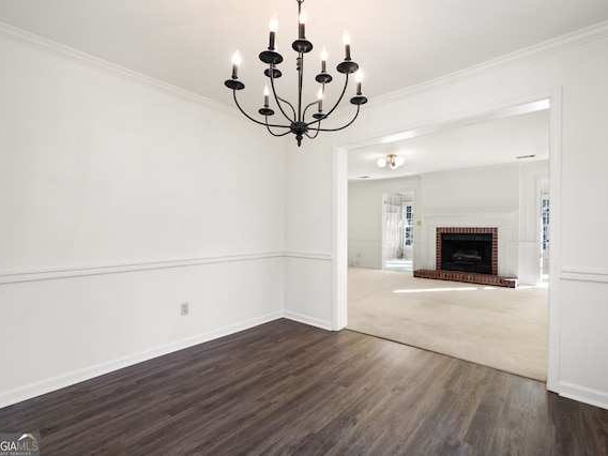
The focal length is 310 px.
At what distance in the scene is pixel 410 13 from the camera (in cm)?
199

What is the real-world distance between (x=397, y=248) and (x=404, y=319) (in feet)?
26.5

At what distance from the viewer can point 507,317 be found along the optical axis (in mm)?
4131

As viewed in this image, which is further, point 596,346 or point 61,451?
point 596,346

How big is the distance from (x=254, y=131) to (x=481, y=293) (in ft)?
16.1

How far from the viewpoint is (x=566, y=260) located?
2232 millimetres

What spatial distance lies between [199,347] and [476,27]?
370 centimetres

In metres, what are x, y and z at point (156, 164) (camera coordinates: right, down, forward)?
(-1.44, -0.63, 3.05)

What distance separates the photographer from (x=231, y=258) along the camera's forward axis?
367cm

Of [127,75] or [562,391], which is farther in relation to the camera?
[127,75]

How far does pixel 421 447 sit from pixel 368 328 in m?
2.03

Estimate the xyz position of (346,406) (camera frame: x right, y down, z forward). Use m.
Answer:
(0.30, 1.26, 2.16)

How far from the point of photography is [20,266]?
2.33 m

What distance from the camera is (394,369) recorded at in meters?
2.69

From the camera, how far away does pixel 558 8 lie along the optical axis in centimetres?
191

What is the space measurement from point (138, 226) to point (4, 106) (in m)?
1.24

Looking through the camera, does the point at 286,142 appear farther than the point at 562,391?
Yes

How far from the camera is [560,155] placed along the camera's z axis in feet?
7.41

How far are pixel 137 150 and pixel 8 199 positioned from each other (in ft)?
3.32

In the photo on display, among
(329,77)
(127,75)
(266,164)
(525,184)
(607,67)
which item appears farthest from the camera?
(525,184)

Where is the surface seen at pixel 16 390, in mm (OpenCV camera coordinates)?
(-2067, 1169, 2278)

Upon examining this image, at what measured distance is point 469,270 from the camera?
23.7ft

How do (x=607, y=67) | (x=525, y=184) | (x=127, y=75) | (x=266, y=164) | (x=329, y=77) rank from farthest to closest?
(x=525, y=184)
(x=266, y=164)
(x=127, y=75)
(x=607, y=67)
(x=329, y=77)
